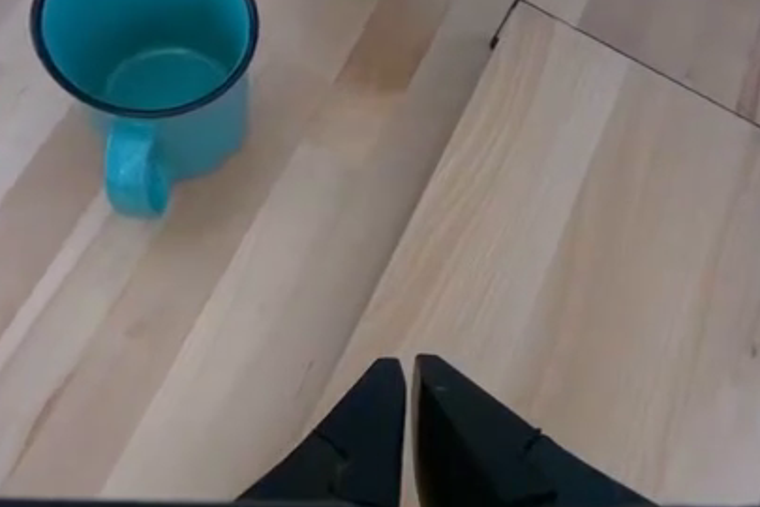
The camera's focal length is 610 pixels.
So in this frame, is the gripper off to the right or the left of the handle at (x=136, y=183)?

right

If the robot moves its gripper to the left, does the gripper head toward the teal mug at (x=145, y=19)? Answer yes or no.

yes

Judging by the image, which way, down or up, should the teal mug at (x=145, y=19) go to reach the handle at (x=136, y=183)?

down

